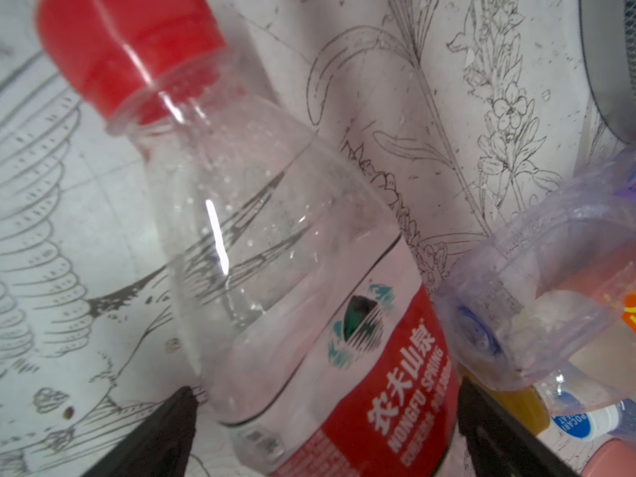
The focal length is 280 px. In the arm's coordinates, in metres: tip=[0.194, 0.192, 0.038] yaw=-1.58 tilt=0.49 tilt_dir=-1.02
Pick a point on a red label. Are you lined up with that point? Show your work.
Red label: at (367, 389)
Spot straight below the gripper: (329, 404)
Gap right in the image ~ 0.005 m
Gap up in the image ~ 0.015 m
Image right, in the arm's axes = (cos(yaw), sin(yaw)) = (cos(-1.58), sin(-1.58)) = (-0.009, -1.000)
Image up, in the arm's axes = (-sin(yaw), cos(yaw)) = (1.000, -0.009)
Move = gap right * image right + gap up * image up = 0.005 * (-0.009, -1.000) + 0.015 * (1.000, -0.009) = (0.015, -0.005) m
Goal = tip + move = (0.194, 0.192) + (0.015, -0.005) = (0.209, 0.187) m
Length of the move = sqrt(0.015**2 + (-0.005)**2) = 0.016 m
Lined up (within 0.02 m)? 0.016 < 0.02, so yes
